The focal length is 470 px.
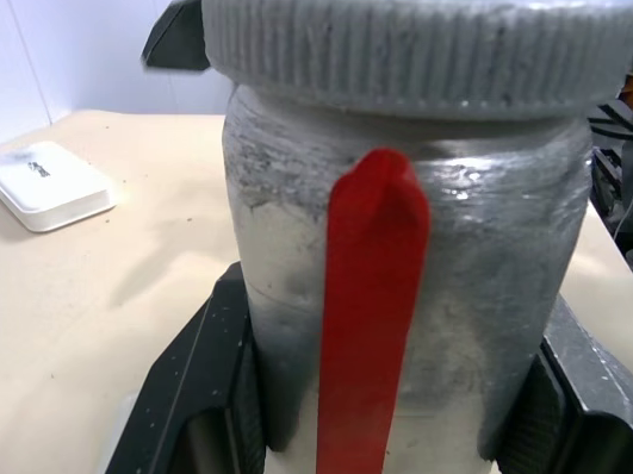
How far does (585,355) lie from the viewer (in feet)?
0.202

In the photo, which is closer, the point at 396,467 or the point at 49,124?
the point at 396,467

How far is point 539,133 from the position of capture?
0.053 meters

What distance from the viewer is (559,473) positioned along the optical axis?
5.9cm

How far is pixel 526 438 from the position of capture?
0.065 meters

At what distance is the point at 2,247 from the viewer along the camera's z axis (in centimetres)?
42.8

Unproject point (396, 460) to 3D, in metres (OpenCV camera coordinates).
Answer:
(0.011, 0.031, 0.064)

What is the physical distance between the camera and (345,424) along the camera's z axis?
0.202ft

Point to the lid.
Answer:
(422, 25)

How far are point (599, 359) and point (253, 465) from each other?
5.1 cm

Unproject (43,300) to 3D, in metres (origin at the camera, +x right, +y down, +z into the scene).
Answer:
(-0.204, 0.048, 0.358)

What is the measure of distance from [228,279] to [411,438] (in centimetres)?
3.7

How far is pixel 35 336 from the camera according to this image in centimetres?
32.4

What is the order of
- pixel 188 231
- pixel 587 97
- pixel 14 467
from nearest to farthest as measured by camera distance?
pixel 587 97 → pixel 14 467 → pixel 188 231

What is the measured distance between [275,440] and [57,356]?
28.5cm

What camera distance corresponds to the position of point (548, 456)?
0.195 feet

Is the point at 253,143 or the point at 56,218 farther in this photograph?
the point at 56,218

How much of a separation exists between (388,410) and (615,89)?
0.048 meters
